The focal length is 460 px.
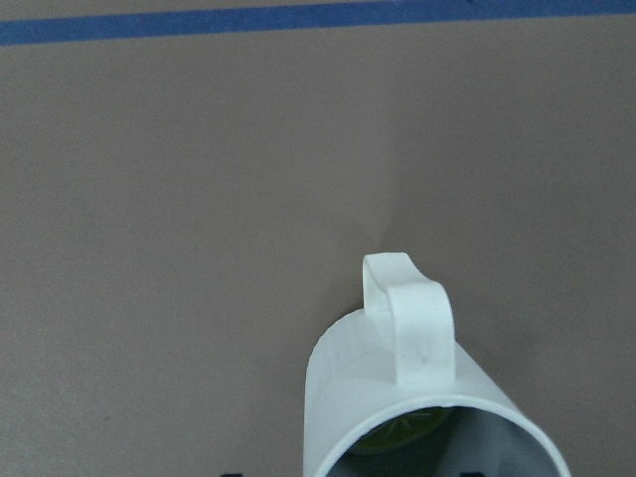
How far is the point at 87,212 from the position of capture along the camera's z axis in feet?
0.688

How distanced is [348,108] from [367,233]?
0.187 ft

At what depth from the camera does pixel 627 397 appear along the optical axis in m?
0.235

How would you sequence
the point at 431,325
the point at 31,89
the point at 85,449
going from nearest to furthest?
the point at 431,325
the point at 31,89
the point at 85,449

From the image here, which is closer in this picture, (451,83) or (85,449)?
(451,83)

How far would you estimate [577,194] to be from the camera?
0.711ft

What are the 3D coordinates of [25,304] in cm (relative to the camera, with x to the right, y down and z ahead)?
(-13.7, 3.0, 21.6)

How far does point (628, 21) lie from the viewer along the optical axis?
0.672ft

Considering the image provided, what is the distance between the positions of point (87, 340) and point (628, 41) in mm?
285

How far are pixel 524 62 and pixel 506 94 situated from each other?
16 mm

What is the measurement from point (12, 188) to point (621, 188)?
0.280m

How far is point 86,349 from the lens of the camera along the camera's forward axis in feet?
0.724

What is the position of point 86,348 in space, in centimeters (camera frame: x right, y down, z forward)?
(-11.1, 5.1, 22.0)

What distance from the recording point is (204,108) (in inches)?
8.04

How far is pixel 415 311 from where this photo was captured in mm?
143

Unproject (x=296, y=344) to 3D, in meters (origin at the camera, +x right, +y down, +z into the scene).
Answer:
(-0.011, 0.050, 0.224)

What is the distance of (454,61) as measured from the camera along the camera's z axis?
205 mm

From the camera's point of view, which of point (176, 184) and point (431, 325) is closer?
point (431, 325)

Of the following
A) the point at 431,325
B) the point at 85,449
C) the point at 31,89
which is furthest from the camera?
the point at 85,449

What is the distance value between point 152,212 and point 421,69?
13.7 centimetres

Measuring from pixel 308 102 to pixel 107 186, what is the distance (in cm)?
9.8

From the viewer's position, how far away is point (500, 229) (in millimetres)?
218
